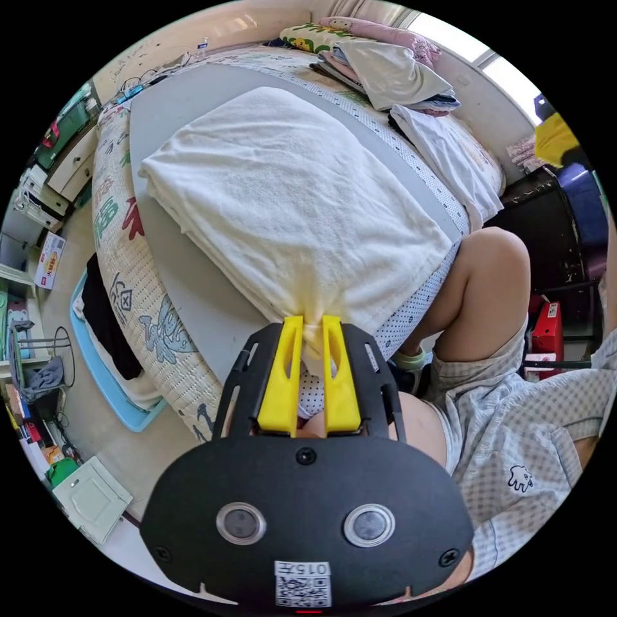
In this photo, of the spot at <165, 224> and the spot at <439, 234>, the more distant one is the spot at <439, 234>.
Measured point to point, the spot at <344, 180> and the spot at <157, 301> are 0.266 m apart.
From where the picture was taken, the spot at <157, 301> is about 0.179 m away.
As far as I can tell, the spot at <344, 180> is 0.163 m from the camera.
Between the spot at <312, 278> and the spot at <403, 194>, the one that lies farther from the camera is the spot at <403, 194>.
Seen from the camera, the spot at <200, 249> lies at a depth of 0.184 m.
